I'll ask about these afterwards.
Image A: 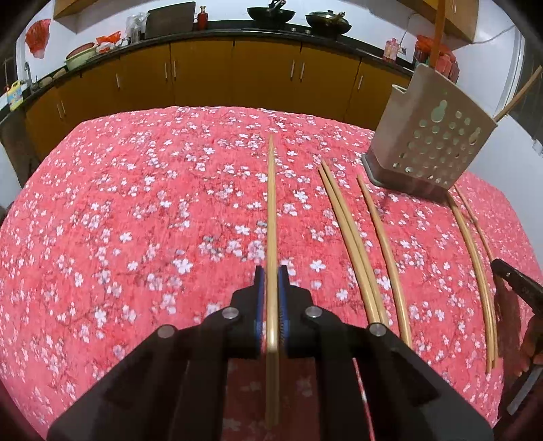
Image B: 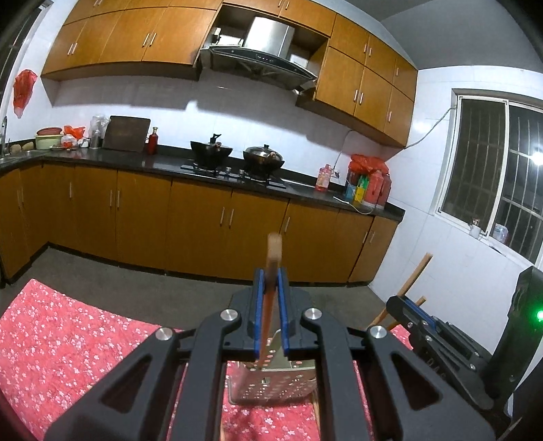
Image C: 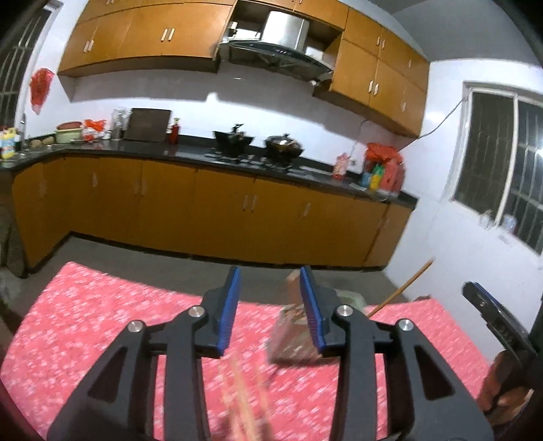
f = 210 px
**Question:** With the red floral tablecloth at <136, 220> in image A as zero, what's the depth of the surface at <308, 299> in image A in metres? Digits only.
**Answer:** -0.050

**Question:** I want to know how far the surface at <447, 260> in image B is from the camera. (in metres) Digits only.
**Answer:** 1.197

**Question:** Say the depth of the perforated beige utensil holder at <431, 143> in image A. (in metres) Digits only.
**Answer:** 0.152

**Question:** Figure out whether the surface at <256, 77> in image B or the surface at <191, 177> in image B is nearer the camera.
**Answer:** surface at <191, 177> in image B

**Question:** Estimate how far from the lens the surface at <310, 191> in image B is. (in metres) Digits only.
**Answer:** 1.651

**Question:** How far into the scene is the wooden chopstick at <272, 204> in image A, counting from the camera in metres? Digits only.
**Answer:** 0.162

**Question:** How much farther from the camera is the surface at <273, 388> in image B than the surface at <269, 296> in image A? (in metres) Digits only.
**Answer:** 0.104

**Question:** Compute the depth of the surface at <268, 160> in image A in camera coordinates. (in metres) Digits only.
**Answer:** 0.204

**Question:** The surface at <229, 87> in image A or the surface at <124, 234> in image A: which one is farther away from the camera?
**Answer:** surface at <229, 87> in image A

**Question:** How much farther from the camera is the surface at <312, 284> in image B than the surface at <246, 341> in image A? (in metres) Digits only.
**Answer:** 1.699

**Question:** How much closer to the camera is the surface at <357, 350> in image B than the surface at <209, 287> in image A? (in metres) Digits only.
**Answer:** 0.056

